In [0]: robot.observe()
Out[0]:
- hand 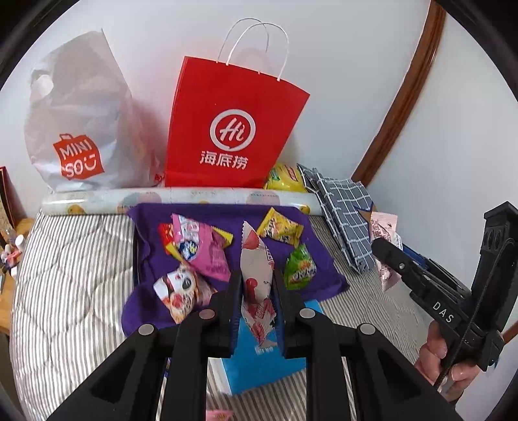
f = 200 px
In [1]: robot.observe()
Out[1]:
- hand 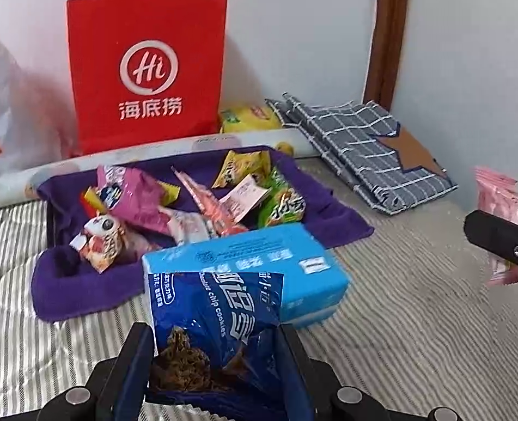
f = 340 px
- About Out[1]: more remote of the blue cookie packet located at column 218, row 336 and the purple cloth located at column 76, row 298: The purple cloth.
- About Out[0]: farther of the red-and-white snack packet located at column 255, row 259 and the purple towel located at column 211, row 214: The purple towel.
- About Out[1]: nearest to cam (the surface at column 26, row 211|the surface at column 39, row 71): The surface at column 26, row 211.
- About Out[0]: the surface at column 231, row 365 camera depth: 6.5 inches.
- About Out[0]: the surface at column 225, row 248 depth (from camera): 13.3 inches.
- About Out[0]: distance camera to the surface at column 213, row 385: 7.1 inches.
